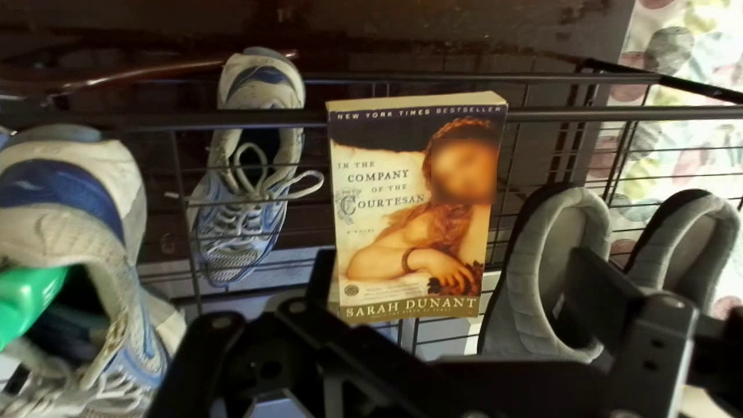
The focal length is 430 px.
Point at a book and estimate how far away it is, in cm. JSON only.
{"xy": [416, 143], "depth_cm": 31.6}
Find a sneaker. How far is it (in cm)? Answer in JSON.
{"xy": [235, 225], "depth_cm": 45.2}
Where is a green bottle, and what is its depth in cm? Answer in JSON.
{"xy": [29, 285], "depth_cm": 21.5}
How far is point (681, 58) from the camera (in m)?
0.741
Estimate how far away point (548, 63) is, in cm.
68.3
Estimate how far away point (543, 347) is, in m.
0.395
